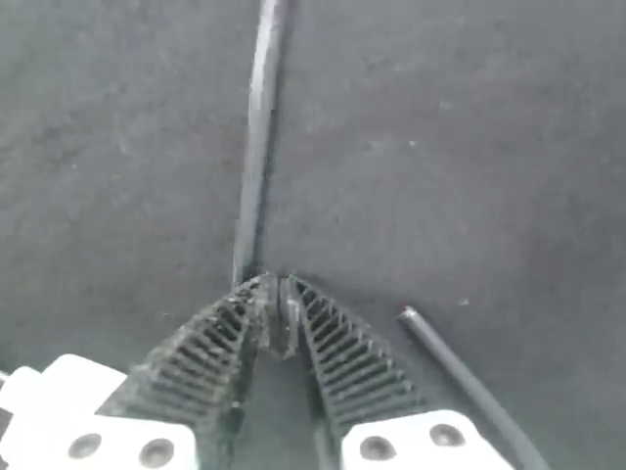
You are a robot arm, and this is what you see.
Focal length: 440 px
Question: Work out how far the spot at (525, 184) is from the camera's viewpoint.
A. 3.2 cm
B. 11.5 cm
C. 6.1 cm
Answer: B

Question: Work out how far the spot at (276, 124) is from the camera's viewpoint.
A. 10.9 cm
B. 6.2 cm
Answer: A

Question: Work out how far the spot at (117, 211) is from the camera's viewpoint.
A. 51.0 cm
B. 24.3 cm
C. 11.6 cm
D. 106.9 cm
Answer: C

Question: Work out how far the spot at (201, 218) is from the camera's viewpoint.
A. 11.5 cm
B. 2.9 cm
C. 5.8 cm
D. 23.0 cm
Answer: A

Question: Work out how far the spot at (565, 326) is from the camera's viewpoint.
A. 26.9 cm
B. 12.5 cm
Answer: B

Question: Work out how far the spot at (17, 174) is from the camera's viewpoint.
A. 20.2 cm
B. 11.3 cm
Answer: B

